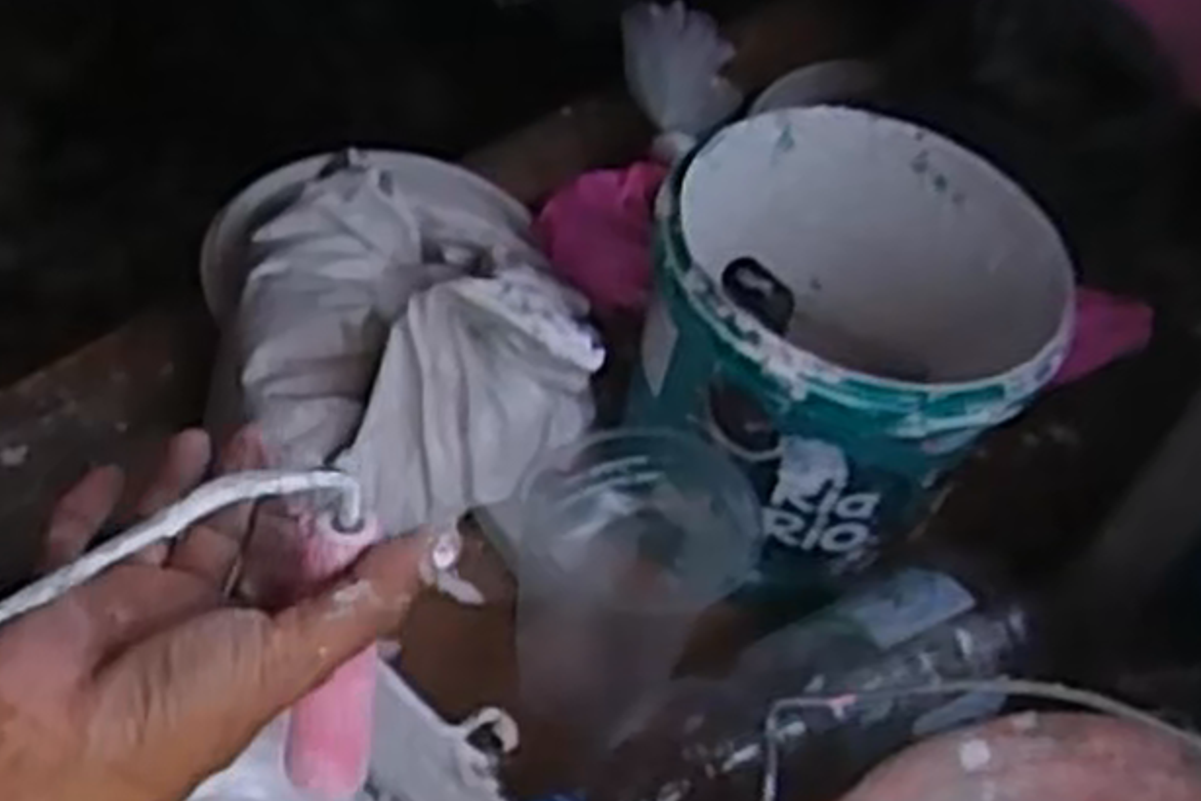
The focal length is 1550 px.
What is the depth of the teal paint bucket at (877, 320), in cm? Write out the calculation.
Edges: (748, 591), (1073, 265)
Real span ≈ 19.9 cm
Span in the image = √((1073 - 748)² + (591 - 265)²) = 460 px
Depth = focal length × real span / span in the image = 1550 × 19.9 / 460 = 67.1 cm
